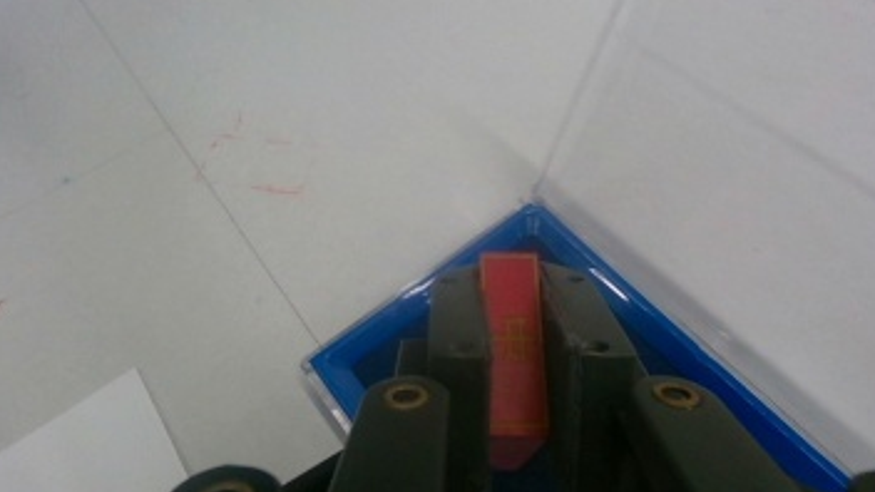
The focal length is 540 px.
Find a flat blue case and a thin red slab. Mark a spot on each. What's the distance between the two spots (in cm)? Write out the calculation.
Flat blue case: pixel (689, 366), depth ≈ 13.7 cm
Thin red slab: pixel (513, 356), depth ≈ 9.5 cm
Gap in the image plane ≈ 5.0 cm
Depth gap = 13.7 − 9.5 = 4.2 cm
Straight-line distance = √(gap in the image plane² + depth gap²) = √(5.0² + 4.2²) = 6.5 cm
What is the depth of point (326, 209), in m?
0.190
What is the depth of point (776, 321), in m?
0.160
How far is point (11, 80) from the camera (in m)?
0.233
